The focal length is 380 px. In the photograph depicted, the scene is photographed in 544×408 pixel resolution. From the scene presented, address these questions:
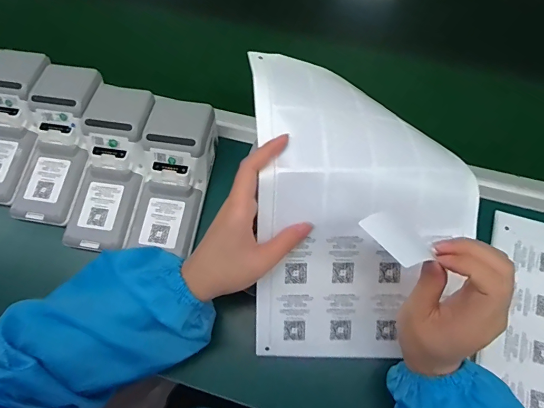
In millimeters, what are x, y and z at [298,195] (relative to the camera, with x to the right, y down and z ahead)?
(26, -8, 367)

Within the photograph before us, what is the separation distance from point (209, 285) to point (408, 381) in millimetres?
203

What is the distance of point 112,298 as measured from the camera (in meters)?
0.347

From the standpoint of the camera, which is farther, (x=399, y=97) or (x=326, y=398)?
(x=399, y=97)

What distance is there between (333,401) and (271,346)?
89 millimetres

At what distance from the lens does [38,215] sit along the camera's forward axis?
47.0 cm

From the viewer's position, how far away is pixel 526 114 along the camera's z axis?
0.799 m

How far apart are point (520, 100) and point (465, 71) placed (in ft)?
0.426

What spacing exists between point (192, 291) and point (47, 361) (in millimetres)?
149

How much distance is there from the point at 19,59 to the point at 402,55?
2.560ft

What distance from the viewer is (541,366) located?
40.5 cm

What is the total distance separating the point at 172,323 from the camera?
0.347 m

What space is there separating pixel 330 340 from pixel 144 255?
0.703 ft

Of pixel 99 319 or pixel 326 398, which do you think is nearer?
pixel 99 319

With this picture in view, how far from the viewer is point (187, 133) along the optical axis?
442 millimetres

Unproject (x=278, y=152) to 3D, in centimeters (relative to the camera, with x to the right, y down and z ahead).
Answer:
(0.6, -4.8, 35.4)

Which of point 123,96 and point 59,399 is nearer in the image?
point 59,399

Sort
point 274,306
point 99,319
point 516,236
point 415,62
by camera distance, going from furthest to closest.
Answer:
point 415,62, point 516,236, point 274,306, point 99,319

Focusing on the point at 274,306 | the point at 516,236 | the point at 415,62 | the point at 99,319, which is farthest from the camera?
the point at 415,62

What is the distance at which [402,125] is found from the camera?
0.407m

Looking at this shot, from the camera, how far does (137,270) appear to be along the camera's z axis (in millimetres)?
354

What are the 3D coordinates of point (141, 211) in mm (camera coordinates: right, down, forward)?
(-161, 9, 462)

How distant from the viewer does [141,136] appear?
0.455m
